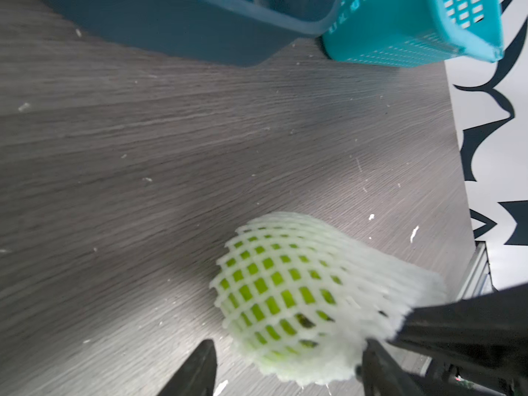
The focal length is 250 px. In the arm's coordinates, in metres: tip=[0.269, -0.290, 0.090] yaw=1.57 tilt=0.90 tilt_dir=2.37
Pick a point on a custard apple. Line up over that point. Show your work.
Custard apple: at (280, 296)
Where the gripper would land: (205, 316)
Error right in the image ≈ 0.010 m
Error up in the image ≈ 0.017 m
Image right, in the arm's axes = (cos(yaw), sin(yaw)) = (cos(1.57), sin(1.57)) = (0.001, 1.000)
Image up, in the arm's axes = (-sin(yaw), cos(yaw)) = (-1.000, 0.001)
Move = error right × image right + error up × image up = 0.010 × (0.001, 1.000) + 0.017 × (-1.000, 0.001) = (-0.017, 0.010) m
New position = tip + move = (0.269, -0.290) + (-0.017, 0.010) = (0.252, -0.280) m
Length of the move = √((-0.017)² + 0.010²) = 0.01972 m
Lined up before moving (within 0.02 m)? 0.01972 < 0.02, so yes
